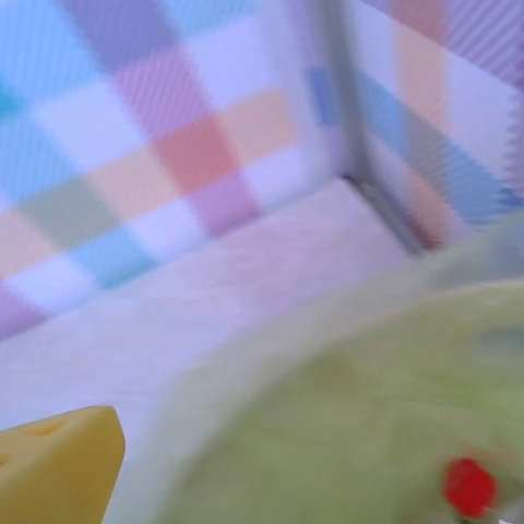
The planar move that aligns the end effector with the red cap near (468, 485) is 84 millimetres right and 161 millimetres down.
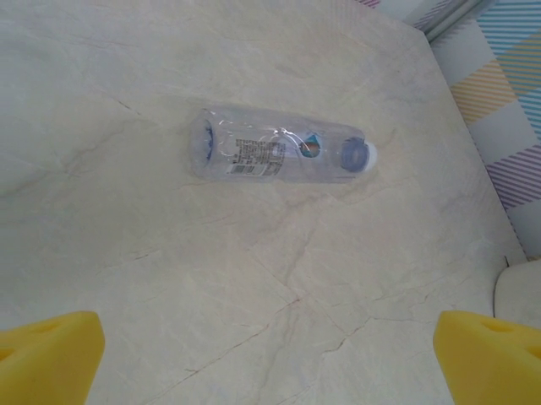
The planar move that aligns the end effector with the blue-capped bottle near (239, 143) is 18 millimetres left and 9 millimetres up.
